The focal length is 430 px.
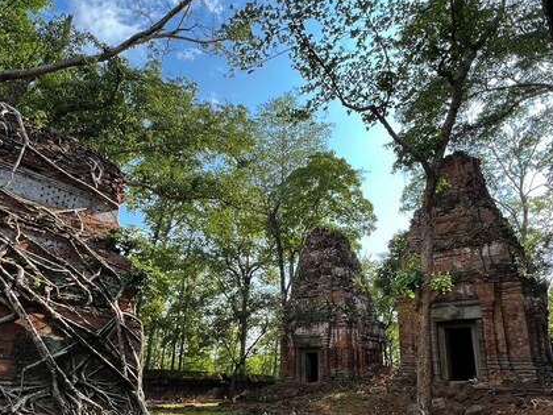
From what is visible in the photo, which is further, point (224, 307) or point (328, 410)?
point (224, 307)

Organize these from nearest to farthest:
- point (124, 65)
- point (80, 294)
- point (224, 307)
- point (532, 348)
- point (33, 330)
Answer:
point (33, 330), point (80, 294), point (532, 348), point (124, 65), point (224, 307)

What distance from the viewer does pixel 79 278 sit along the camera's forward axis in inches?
353

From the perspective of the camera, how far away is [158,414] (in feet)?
34.3

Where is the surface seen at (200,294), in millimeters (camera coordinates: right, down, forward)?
(-3992, 4671, 22149)

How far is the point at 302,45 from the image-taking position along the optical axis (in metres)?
9.15

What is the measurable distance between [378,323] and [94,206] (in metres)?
13.3

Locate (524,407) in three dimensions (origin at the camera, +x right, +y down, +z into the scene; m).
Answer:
(5.52, 4.49, 9.15)

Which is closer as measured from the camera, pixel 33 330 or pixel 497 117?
pixel 33 330

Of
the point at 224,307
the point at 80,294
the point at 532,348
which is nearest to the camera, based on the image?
the point at 80,294

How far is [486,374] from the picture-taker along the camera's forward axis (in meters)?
11.3

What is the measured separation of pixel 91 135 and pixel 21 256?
21.3 feet

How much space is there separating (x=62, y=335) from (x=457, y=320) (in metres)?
10.4

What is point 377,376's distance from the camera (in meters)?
15.8

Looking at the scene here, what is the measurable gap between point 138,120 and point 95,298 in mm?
6747

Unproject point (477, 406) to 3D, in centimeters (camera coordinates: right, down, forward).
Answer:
(459, 459, 941)

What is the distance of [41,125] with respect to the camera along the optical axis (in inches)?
429

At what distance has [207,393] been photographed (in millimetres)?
15882

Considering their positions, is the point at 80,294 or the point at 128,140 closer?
the point at 80,294

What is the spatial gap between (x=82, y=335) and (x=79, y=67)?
8.29 metres

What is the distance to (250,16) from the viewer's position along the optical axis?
9.29 metres

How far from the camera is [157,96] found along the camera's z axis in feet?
46.6

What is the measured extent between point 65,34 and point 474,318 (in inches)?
601
